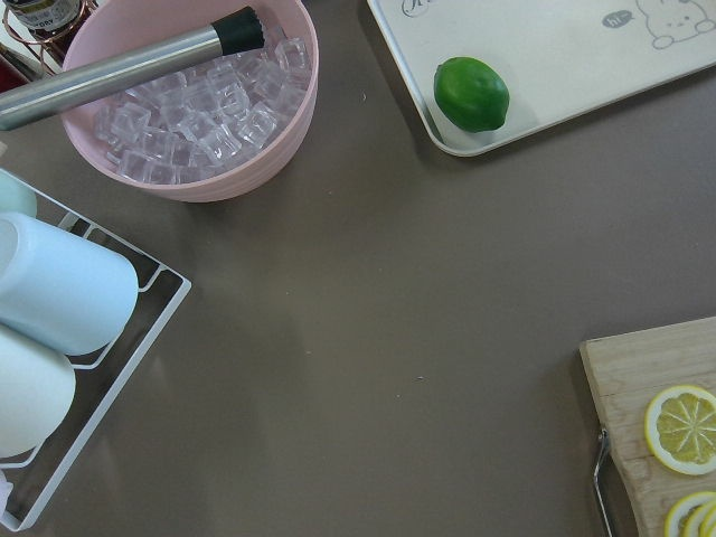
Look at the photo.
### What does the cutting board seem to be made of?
Light-colored wood

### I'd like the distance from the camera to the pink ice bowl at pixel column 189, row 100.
405 mm

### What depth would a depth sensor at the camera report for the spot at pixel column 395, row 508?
376 mm

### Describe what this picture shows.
A grayish-brown countertop holds a pink bowl of clear ice cubes with a metal, black-tipped tool resting across it, a green lime on a white tray, cups on a white rack, and lemon slices on a wooden board.

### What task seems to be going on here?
Preparing cold drinks

